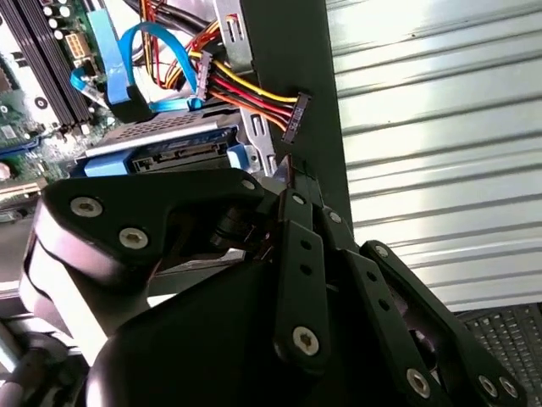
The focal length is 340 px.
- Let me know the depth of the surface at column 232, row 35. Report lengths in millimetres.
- Approx. 156 millimetres
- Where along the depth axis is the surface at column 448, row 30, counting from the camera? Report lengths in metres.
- Approx. 0.298 metres
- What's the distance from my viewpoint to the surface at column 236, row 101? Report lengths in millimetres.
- Approx. 162 millimetres
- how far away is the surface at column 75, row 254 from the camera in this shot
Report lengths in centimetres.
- Approx. 6.7 centimetres
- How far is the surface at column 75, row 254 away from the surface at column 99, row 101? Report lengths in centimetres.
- Approx. 24.8 centimetres
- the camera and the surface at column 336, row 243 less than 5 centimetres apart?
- No
